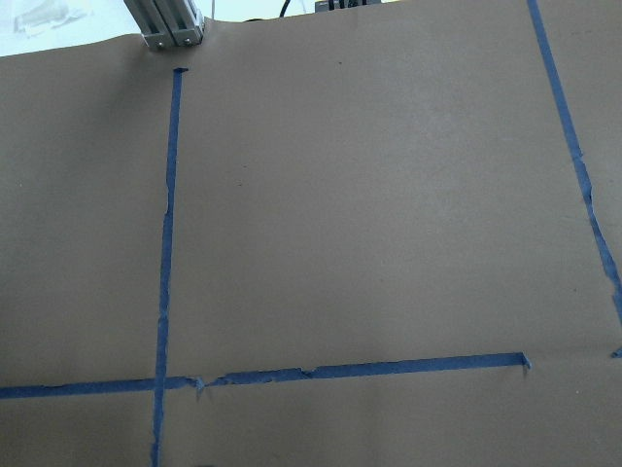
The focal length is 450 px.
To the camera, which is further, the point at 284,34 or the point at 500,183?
the point at 284,34

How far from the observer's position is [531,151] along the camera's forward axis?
0.43m

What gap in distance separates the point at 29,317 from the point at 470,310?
41.0 cm

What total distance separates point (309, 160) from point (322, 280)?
127mm

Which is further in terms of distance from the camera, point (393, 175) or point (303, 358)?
point (393, 175)

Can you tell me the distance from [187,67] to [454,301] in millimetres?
387

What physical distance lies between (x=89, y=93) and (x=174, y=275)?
0.26 metres

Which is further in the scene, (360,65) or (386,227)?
(360,65)

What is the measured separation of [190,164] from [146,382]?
0.22m

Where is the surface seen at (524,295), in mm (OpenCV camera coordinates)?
(182, 54, 385)

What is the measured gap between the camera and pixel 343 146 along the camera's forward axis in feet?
1.50

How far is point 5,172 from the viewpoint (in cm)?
49.5

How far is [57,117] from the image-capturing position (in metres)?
0.51

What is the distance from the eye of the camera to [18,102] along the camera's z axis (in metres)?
0.53

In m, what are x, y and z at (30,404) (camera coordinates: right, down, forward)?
(-0.252, 0.154, 0.400)

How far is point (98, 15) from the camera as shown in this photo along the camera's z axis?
0.70 metres

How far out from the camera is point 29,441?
0.39m

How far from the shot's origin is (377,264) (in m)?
0.41

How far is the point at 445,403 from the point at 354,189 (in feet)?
0.68

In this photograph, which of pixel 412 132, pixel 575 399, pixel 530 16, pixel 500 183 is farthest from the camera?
pixel 530 16

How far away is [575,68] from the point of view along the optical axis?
1.505ft

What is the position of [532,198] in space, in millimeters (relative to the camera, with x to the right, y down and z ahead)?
(203, -30, 415)

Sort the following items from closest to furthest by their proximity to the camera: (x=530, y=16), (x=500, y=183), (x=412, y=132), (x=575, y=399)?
(x=575, y=399) → (x=500, y=183) → (x=412, y=132) → (x=530, y=16)
